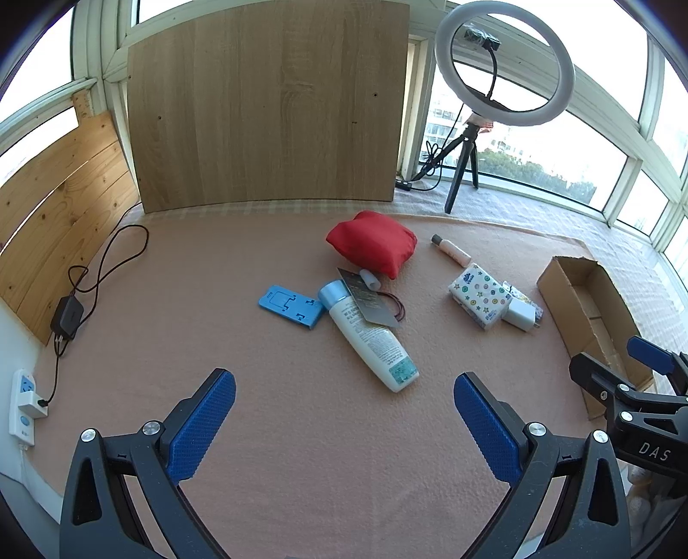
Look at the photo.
Quick one: pixel 435,379 nearer the lens than pixel 178,214?
=> Yes.
How far off is pixel 521,141 from whoever took this picture? Round it.
=> I'd say 51 cm.
Does pixel 242,464 sit beyond the 40 cm mark from the camera?
=> No.
Camera distance of pixel 435,364? Round it.
=> I'd say 27 cm.
